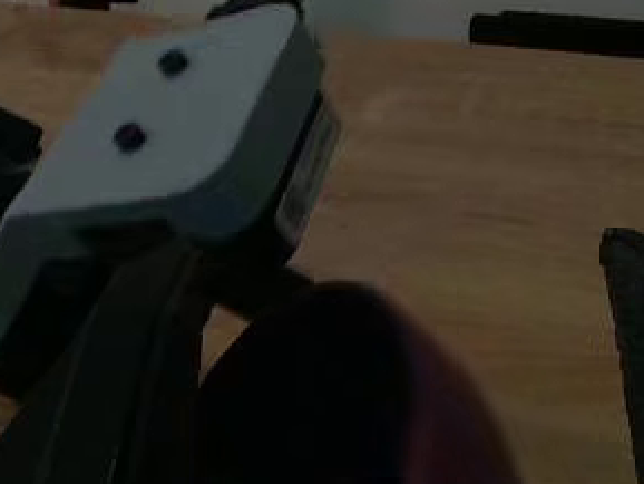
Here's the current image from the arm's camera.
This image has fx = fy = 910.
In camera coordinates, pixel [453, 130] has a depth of 17.2 inches.
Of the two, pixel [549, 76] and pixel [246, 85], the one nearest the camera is pixel [246, 85].
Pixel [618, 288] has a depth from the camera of 4.1 inches.
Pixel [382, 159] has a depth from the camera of 16.6 inches.
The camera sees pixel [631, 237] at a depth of 4.0 inches.
